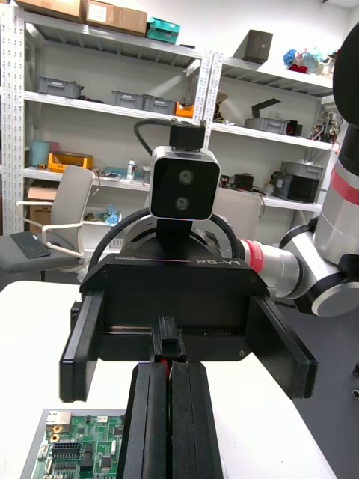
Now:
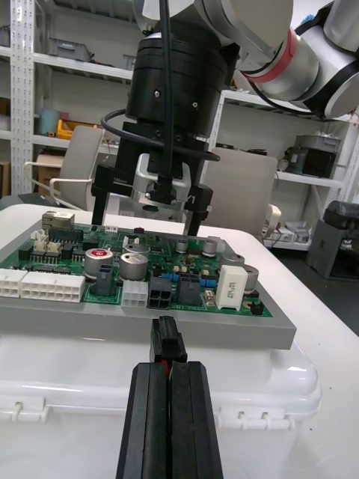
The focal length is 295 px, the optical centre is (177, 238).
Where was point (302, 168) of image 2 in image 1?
[287, 193]
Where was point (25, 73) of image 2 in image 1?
[15, 110]
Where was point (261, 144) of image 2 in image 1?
[247, 168]
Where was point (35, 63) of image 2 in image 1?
[25, 100]
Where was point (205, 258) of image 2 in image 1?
hidden
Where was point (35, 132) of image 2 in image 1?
[26, 165]
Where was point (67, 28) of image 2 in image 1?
[57, 62]
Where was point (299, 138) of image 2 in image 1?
[284, 163]
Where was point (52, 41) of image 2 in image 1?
[42, 80]
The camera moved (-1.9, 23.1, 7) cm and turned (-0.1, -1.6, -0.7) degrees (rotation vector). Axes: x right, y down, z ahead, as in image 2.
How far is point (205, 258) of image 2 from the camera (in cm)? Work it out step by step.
Match in image 1: hidden, so can't triangulate
Depth ≈ 25.2 cm
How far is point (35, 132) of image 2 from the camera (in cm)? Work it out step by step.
Match in image 1: (26, 165)
Lens distortion: small
Without the rotation = (26, 165) rotated by (0.1, 1.6, 0.7) degrees = (37, 164)
Shift in y = 164 - 132 = 32 px
Pixels from centre = 164 - 238 = -74 px
Depth = (focal length · move down - pixels from centre · move ahead) / shift = (295 · 23.1 - (-74) · 7) / 32 = (6814.5 - (-518)) / 32 = 7332.5 / 32 = 229.1 cm
